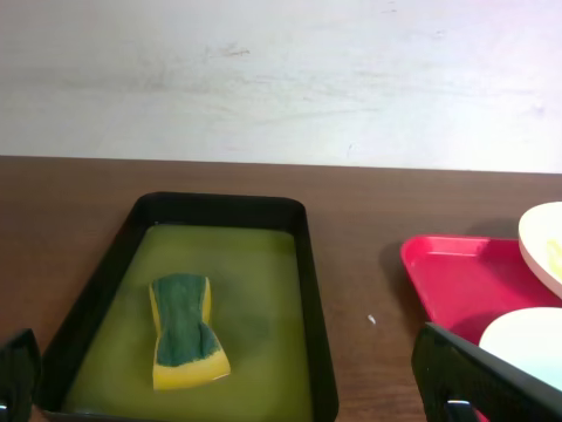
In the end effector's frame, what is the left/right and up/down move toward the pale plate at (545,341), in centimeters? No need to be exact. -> right by 26, down by 16
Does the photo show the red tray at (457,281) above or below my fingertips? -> above
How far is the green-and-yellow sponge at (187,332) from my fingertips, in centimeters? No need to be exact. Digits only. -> 20
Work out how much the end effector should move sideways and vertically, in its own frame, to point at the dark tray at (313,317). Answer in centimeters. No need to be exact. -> right by 7, down by 14
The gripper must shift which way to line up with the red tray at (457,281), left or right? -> right
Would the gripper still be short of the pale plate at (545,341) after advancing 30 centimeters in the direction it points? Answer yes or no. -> no
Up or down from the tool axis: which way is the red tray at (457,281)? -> down
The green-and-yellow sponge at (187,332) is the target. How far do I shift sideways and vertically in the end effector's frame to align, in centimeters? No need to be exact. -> left by 3, down by 13
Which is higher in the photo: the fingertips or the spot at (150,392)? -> the fingertips
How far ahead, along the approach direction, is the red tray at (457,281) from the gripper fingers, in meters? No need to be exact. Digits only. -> 0.24
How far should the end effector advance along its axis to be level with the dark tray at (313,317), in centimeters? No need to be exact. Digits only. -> 17
